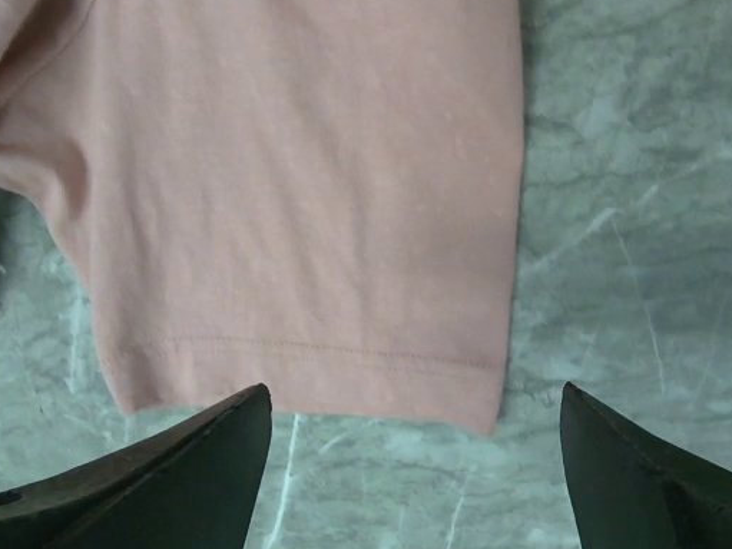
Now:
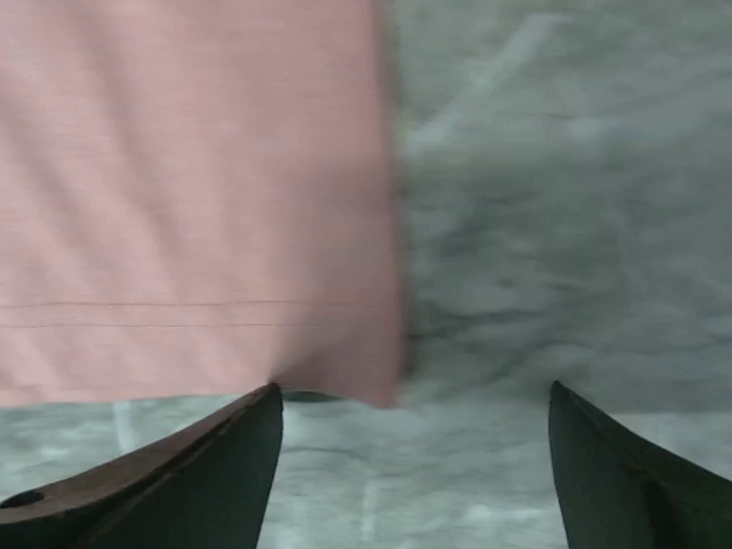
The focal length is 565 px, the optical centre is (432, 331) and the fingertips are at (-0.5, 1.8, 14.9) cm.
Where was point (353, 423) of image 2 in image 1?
[455, 450]
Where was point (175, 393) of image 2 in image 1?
[338, 412]
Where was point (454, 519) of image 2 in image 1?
[517, 539]
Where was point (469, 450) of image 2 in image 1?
[535, 482]
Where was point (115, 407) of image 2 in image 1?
[295, 419]
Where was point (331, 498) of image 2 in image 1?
[428, 509]
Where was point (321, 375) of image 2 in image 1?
[441, 411]
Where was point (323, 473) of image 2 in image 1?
[426, 488]
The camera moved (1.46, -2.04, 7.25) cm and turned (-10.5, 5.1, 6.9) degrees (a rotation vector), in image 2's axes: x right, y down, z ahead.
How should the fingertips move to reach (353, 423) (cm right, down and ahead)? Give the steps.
In image 1: (455, 450)
Lens distortion: small
With the camera's turn undone = (455, 450) rotated by (10.5, -5.1, -6.9) degrees = (412, 344)
Shift in y = 344 − 423 = -79 px
Pixels from centre = 344 − 331 = 13 px
Depth = (focal length × move down − pixels from centre × move ahead) / shift = (565 × (-2.04) − 13 × 7.25) / (-79) = (-1152.6 − 94.25) / (-79) = -1246.85 / (-79) = 15.8 cm
Right of the camera = (x − centre x) × depth / focal length = (353 − 432) × 15.8 / 565 = -2.2 cm
Down from the camera = (y − centre y) × depth / focal length = (423 − 331) × 15.8 / 565 = 2.6 cm
Offset = (right, down, depth) − fingertips = (-2.2, 2.6, 15.8) − (-0.5, 1.8, 14.9) = (-1.7, 0.8, 0.9) cm
Between the fingers? maybe
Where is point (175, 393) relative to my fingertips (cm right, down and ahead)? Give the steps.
In image 1: (338, 412)
Lens distortion: small
With the camera's turn undone = (338, 412) rotated by (10.5, -5.1, -6.9) degrees = (291, 322)
Shift in x = 291 − 175 = 116 px
Pixels from centre = 291 − 432 = -141 px
Depth = (focal length × move right − pixels from centre × move ahead) / shift = (565 × 1.46 − (-141) × 7.25) / 116 = (824.9 − (-1022.25)) / 116 = 1847.15 / 116 = 15.9 cm
Right of the camera = (x − centre x) × depth / focal length = (175 − 432) × 15.9 / 565 = -7.2 cm
Down from the camera = (y − centre y) × depth / focal length = (393 − 331) × 15.9 / 565 = 1.7 cm
Offset = (right, down, depth) − fingertips = (-7.2, 1.7, 15.9) − (-0.5, 1.8, 14.9) = (-6.7, -0.1, 1.0) cm
Between the fingers? no
